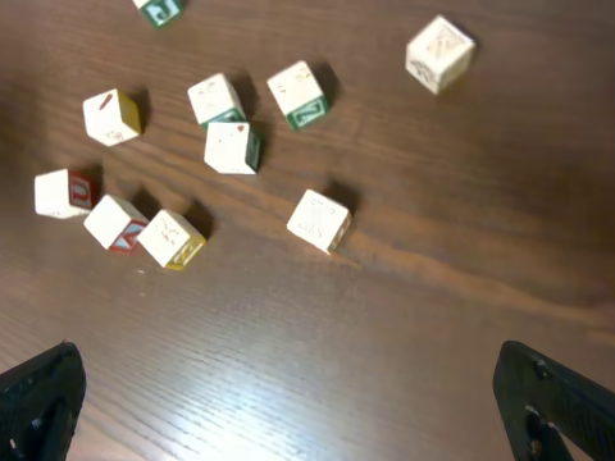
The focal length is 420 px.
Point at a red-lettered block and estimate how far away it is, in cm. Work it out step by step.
Pixel: (115, 222)
Endpoints: (101, 243), (131, 205)
Apparent span = √((131 - 101)² + (243 - 205)²) = 48 px
Real span ≈ 3.5 cm
Distance = focal length · real span / apparent span = 420 · 3.5 / 48 = 30.6 cm
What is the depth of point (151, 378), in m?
0.305
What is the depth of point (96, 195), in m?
0.342
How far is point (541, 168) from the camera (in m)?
0.267
